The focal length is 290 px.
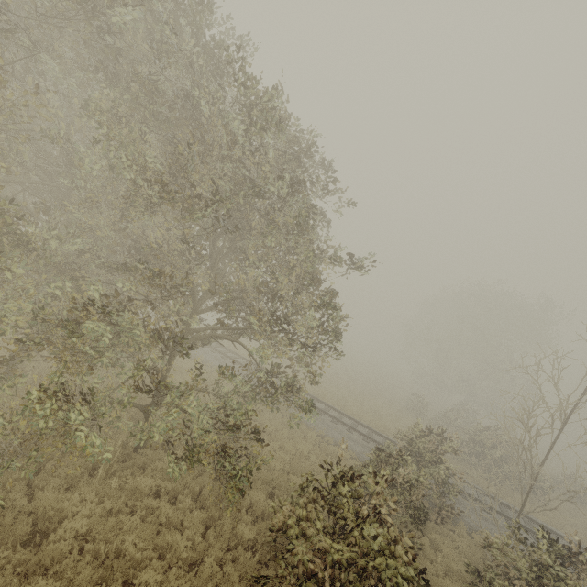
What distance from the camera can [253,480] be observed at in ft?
34.3

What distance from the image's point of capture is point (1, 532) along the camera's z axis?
228 inches

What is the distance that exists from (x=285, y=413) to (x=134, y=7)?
16690 mm

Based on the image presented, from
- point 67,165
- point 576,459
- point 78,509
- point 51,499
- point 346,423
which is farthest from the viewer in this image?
point 576,459

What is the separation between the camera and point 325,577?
5391 mm

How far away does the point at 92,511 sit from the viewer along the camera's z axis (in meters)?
6.86

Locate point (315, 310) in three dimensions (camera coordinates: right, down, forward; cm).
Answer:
(66, 50, 859)

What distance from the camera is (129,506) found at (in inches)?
302

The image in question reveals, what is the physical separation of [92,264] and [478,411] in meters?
34.5

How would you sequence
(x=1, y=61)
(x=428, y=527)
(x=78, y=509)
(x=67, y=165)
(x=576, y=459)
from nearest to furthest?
(x=1, y=61) → (x=78, y=509) → (x=67, y=165) → (x=428, y=527) → (x=576, y=459)

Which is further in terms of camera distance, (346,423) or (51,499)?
(346,423)

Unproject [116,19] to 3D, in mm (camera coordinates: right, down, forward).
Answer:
(-3082, -4755, 5098)

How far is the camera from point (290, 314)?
8305 mm

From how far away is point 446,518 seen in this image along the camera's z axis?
12500 millimetres

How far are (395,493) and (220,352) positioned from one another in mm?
15215

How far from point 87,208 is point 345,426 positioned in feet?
53.8

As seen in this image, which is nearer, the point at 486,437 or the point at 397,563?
the point at 397,563

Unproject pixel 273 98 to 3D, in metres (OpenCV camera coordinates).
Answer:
(-0.40, -3.94, 5.93)

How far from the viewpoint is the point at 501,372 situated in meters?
31.1

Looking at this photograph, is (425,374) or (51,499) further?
(425,374)

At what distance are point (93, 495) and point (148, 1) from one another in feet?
38.4

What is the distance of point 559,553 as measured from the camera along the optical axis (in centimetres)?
757

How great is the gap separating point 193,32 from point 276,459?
45.0ft
